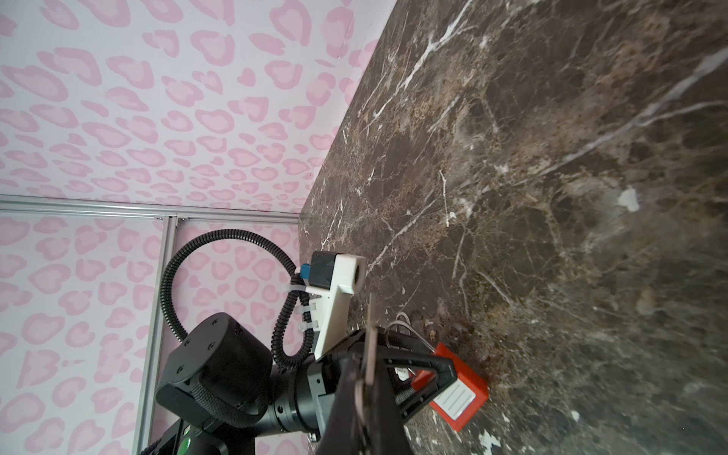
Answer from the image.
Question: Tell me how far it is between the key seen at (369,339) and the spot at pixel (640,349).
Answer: 14.1cm

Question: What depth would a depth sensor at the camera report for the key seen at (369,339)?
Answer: 9.4cm

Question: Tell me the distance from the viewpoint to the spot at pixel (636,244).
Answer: 12.9cm

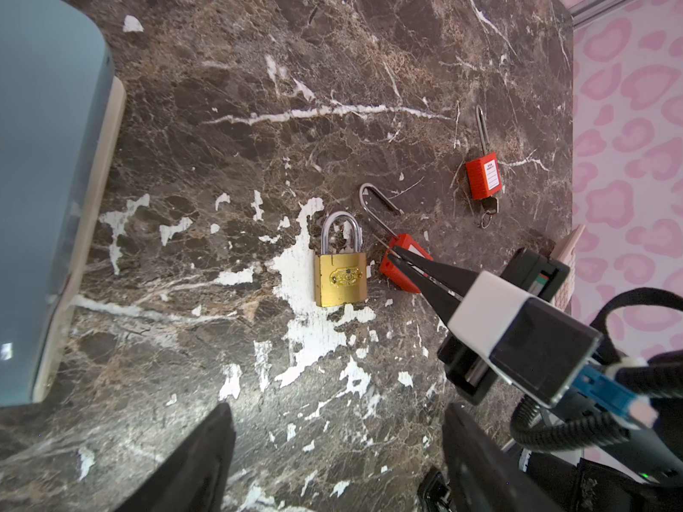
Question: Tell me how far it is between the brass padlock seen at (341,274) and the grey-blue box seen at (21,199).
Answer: 17.8cm

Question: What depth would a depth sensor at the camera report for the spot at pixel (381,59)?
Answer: 27.7cm

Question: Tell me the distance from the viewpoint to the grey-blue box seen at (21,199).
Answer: 9.7cm

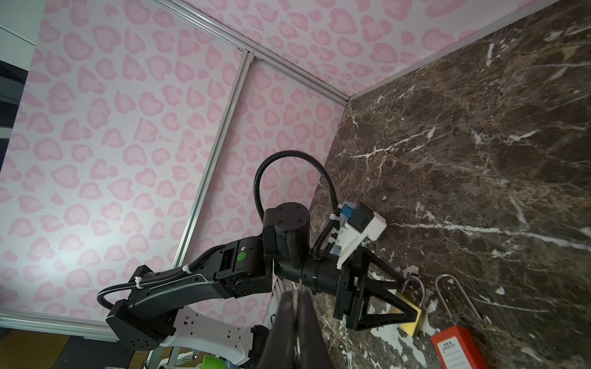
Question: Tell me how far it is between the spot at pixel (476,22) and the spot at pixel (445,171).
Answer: 26.0cm

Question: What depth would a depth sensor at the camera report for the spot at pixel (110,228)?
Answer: 70.4cm

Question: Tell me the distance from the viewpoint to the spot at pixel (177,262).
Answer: 74.5cm

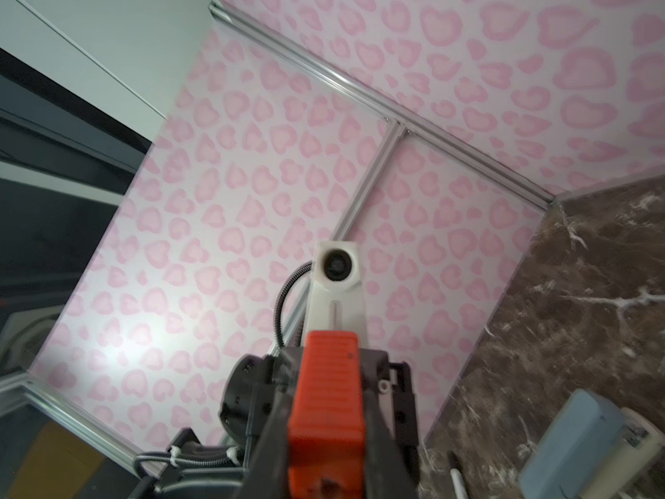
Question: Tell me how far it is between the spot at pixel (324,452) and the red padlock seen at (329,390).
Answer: 1.6cm

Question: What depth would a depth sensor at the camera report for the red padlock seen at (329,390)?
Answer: 8.1cm

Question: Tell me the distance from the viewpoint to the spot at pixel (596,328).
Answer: 40.3cm

